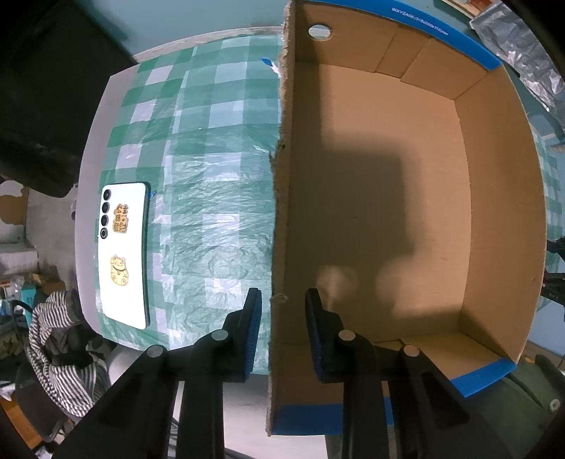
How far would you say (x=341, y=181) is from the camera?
0.181 metres

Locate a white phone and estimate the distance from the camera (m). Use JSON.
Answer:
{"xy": [123, 254], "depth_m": 0.186}

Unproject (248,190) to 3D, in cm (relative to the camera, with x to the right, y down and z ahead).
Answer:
(-2.8, -4.2, 18.7)

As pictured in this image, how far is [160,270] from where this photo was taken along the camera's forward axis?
19.0 centimetres

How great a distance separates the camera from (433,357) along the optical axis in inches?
5.42

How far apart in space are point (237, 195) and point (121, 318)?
0.197 meters

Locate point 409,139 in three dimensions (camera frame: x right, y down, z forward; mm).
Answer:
(133, -102, 178)

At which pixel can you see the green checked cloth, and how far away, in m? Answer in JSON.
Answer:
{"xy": [211, 148], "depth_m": 0.186}

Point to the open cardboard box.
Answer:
[501, 197]

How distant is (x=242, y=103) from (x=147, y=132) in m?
0.112

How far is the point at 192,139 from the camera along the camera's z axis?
0.611ft

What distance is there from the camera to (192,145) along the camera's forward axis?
0.186m

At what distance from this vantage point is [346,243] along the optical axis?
0.183m

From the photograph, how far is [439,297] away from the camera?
0.181 m

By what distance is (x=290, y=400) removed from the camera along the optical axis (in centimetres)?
10.5

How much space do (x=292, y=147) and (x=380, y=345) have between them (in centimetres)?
20.6
